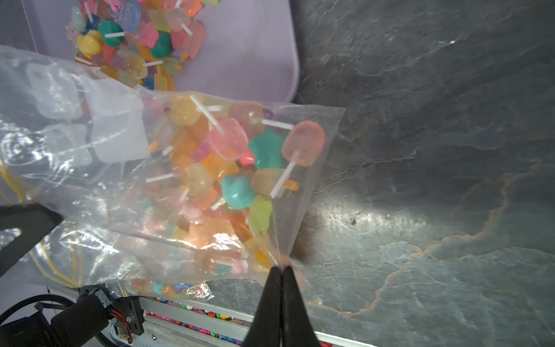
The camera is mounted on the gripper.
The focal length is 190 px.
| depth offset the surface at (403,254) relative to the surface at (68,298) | -24.7 cm |
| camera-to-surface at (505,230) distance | 12.2 cm |
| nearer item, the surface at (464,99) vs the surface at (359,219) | the surface at (464,99) |
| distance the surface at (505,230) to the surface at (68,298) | 66.3 cm |
